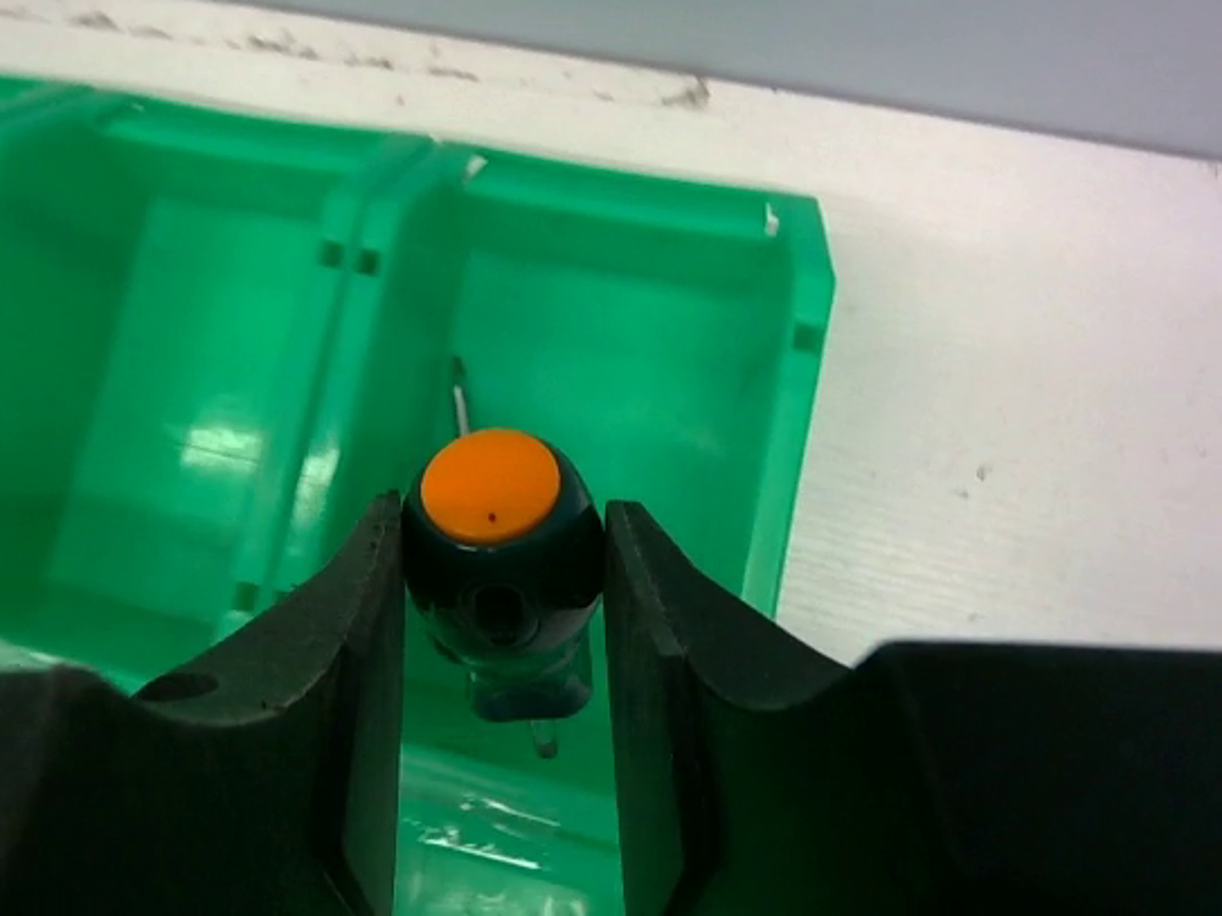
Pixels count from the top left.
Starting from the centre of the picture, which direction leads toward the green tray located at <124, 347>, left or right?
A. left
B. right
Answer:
A
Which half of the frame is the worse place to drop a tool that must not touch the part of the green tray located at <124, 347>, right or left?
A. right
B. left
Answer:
B
